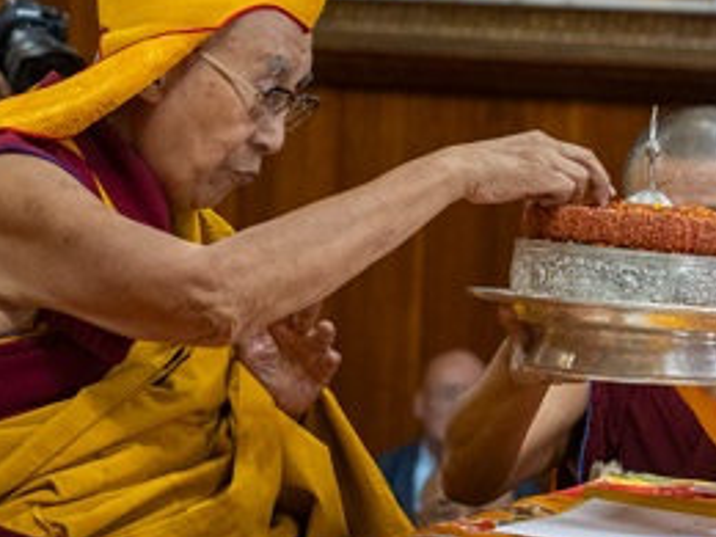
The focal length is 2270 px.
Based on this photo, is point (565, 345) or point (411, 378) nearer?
point (565, 345)

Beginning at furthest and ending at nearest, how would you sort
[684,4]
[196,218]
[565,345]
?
[684,4]
[196,218]
[565,345]

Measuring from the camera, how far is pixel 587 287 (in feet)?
7.77

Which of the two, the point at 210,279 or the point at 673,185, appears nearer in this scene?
the point at 210,279

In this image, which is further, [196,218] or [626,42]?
[626,42]

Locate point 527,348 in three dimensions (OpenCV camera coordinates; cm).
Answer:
(18, 9, 247)

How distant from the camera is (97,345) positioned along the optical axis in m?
2.60

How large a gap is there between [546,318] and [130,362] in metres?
0.51

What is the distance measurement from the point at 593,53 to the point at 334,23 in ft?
2.73

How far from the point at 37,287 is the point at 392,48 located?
4122 mm

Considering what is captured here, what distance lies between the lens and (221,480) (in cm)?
267

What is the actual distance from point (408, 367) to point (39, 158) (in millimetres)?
4146

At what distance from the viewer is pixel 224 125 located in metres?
2.66

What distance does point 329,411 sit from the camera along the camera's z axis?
298 centimetres

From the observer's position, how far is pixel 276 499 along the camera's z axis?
2.80 metres

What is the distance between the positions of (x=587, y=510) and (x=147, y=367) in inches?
20.9

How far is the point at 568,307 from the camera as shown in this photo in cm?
236

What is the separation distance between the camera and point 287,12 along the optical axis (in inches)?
107

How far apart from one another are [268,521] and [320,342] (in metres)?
0.29

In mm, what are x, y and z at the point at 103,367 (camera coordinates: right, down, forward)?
(-288, 113, 2629)

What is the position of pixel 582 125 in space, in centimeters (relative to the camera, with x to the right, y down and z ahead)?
(63, -40, 633)

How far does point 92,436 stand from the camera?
2545mm

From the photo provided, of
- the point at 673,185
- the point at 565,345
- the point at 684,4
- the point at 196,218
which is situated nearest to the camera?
the point at 565,345
